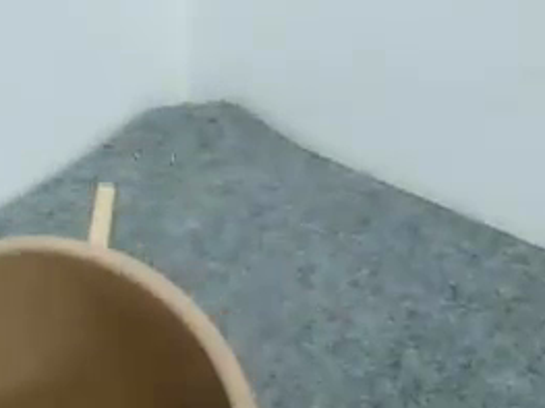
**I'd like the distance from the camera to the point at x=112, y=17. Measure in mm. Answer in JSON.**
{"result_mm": 582}

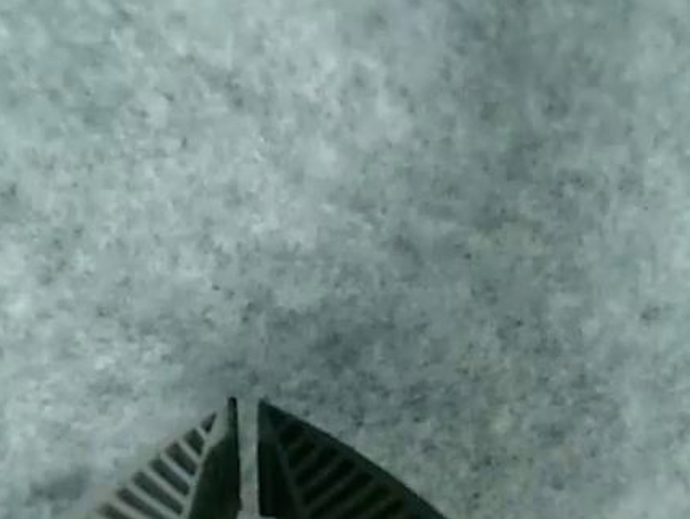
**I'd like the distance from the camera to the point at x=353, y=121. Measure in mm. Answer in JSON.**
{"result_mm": 121}

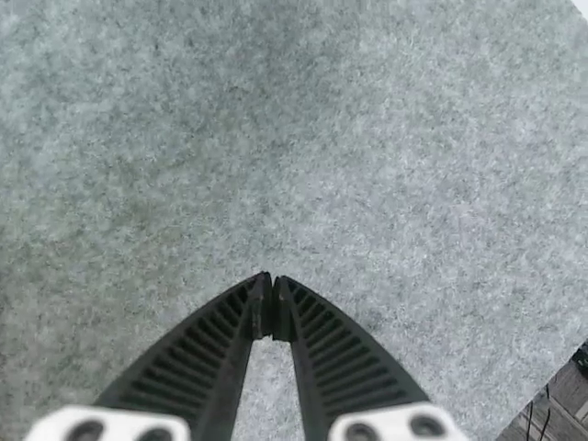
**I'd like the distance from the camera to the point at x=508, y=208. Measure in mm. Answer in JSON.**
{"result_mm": 227}

